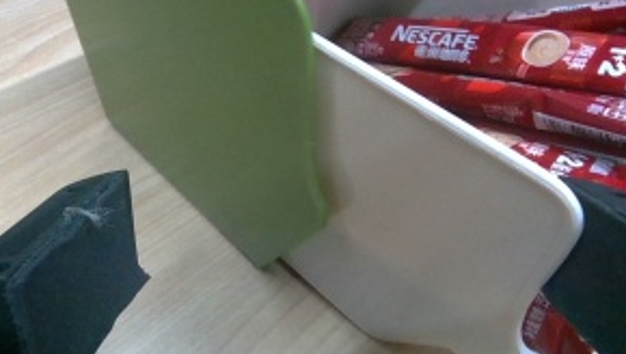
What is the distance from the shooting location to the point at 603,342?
0.229 ft

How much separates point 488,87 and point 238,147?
91 millimetres

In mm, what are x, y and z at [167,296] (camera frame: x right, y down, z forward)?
(-58, 48, 183)

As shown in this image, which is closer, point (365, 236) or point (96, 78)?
point (365, 236)

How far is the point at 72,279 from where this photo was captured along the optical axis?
6.8cm

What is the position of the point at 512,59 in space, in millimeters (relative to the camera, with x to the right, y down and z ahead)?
(70, -41, 167)

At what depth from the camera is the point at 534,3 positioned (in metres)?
0.186

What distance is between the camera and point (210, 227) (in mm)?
206

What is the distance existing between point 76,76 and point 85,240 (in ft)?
0.747

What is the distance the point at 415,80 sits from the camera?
18.5cm

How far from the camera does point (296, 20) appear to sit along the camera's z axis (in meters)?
0.095

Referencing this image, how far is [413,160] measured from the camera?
9.0 centimetres

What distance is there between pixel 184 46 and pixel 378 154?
0.072 metres

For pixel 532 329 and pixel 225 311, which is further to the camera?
pixel 225 311

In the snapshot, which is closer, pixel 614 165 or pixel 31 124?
pixel 614 165

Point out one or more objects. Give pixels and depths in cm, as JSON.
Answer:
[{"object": "green shell", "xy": [193, 85], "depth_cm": 14.6}]

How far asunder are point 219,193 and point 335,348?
7.3 cm

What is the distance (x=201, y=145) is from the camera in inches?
6.53
